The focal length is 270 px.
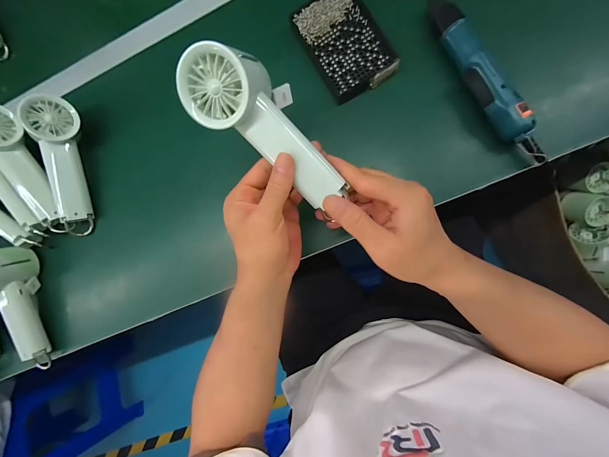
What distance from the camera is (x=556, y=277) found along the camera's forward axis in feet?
2.204

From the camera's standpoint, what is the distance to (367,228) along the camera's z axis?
22.5cm

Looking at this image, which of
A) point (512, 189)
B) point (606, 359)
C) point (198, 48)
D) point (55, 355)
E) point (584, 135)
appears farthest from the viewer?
point (512, 189)

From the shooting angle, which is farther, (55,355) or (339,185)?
(55,355)

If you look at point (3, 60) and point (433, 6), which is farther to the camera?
point (3, 60)

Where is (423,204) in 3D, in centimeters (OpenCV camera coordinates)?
(9.7, -1.9, 22.1)

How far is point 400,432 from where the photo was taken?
227 mm

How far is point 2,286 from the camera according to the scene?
39.5 centimetres

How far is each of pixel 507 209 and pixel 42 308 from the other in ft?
3.581

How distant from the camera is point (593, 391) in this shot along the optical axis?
0.763ft

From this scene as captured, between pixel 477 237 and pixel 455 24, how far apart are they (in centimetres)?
35.4

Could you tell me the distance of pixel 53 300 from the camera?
0.441 metres

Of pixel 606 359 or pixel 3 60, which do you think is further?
pixel 3 60

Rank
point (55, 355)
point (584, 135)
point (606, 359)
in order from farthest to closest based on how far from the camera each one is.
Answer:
point (55, 355) → point (584, 135) → point (606, 359)

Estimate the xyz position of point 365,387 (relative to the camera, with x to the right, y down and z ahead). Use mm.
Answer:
(71, 188, 320)

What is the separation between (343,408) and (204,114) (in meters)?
0.323

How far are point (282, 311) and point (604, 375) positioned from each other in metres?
0.298

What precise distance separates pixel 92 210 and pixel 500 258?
1.061 metres

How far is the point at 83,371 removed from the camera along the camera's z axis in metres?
1.029

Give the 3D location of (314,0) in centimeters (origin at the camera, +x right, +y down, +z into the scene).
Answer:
(1.3, -30.5, 36.3)

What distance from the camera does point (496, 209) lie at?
0.823 metres

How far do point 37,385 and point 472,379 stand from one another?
1267 millimetres

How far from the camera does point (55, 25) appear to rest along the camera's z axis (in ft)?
1.576
